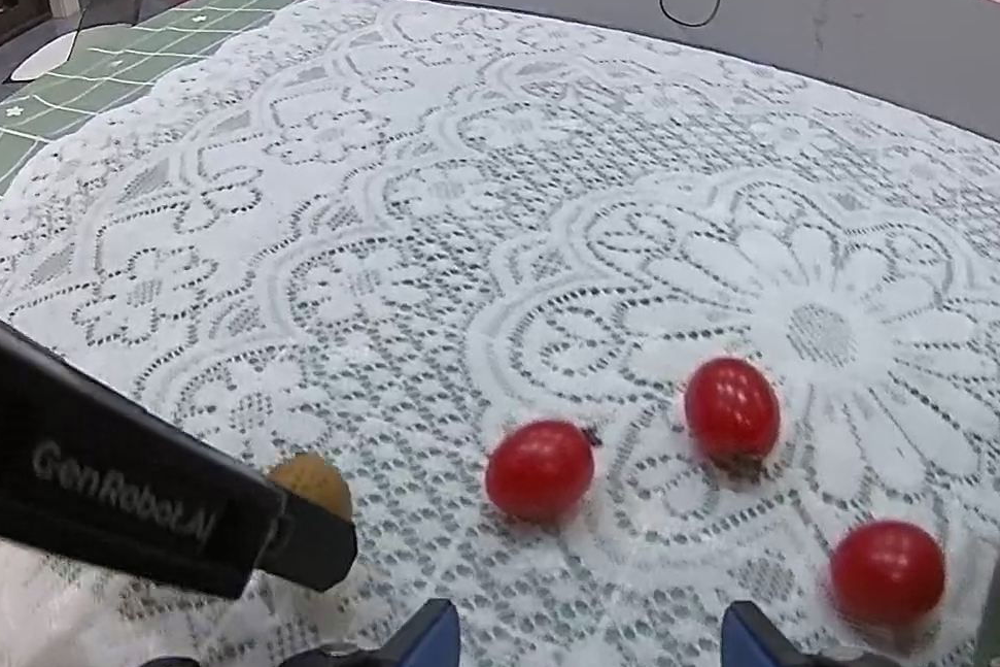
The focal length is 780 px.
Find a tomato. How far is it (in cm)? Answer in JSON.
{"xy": [539, 471], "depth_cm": 20.9}
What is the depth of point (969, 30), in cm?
128.3
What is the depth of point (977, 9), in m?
1.247
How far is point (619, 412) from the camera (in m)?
0.254
